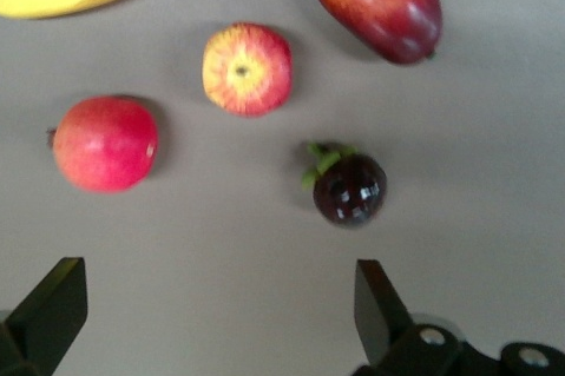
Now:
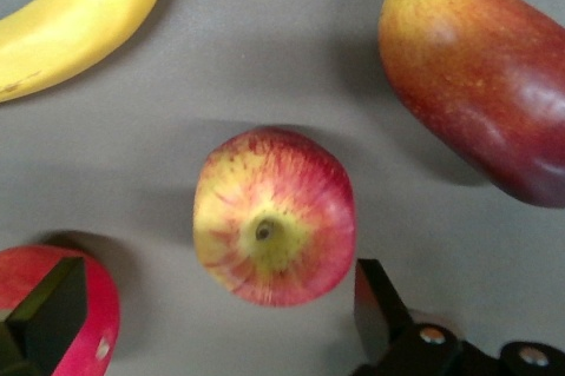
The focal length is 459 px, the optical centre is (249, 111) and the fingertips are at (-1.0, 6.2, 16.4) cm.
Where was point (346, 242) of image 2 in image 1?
[285, 76]
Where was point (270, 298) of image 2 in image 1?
[244, 109]
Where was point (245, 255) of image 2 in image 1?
[231, 83]
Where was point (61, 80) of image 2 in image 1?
out of view
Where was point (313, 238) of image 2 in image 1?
[267, 73]
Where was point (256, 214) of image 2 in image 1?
[236, 60]
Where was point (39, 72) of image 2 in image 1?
out of view
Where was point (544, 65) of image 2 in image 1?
out of view
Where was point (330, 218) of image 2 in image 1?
[276, 63]
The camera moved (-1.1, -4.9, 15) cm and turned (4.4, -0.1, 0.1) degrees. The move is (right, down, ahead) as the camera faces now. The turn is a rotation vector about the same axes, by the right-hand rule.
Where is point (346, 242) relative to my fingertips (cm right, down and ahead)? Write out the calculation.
Same point in image 1: (285, 76)
Lens distortion: small
Without the rotation = (285, 76) rotated by (-4.4, 0.1, -0.1) degrees = (286, 111)
Parallax in y = 111 - 242 = -131 px
Pixels from centre = 111 - 111 = 0 px
Depth = (focal length * move down - pixels from centre * move ahead) / parallax = (459 * (-4.9) - 0 * 15) / (-131) = (-2249.1 - 0) / (-131) = -2249.1 / (-131) = 17.2 cm
Right of the camera = (x - centre x) * depth / focal length = (346 - 249) * 17.2 / 459 = 3.6 cm
Down from the camera = (y - centre y) * depth / focal length = (242 - 111) * 17.2 / 459 = 4.9 cm
From the fingertips = (right, down, depth) - fingertips = (3.6, 4.9, 17.2) - (-1.0, 6.2, 16.4) = (4.6, -1.3, 0.8) cm
Between the fingers? maybe
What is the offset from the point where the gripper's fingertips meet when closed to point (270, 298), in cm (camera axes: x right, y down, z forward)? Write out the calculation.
Same point in image 1: (244, 109)
Lens distortion: small
Without the rotation = (244, 109) rotated by (-4.4, 0.1, -0.1) degrees = (245, 144)
Parallax in y = 144 - 298 = -154 px
Pixels from centre = 144 - 111 = 33 px
Depth = (focal length * move down - pixels from centre * move ahead) / parallax = (459 * (-4.9) - 33 * 15) / (-154) = (-2249.1 - 495) / (-154) = -2744.1 / (-154) = 17.8 cm
Right of the camera = (x - centre x) * depth / focal length = (270 - 249) * 17.8 / 459 = 0.8 cm
Down from the camera = (y - centre y) * depth / focal length = (298 - 111) * 17.8 / 459 = 7.3 cm
From the fingertips = (right, down, depth) - fingertips = (0.8, 7.3, 17.8) - (-1.0, 6.2, 16.4) = (1.8, 1.1, 1.4) cm
Between the fingers? maybe
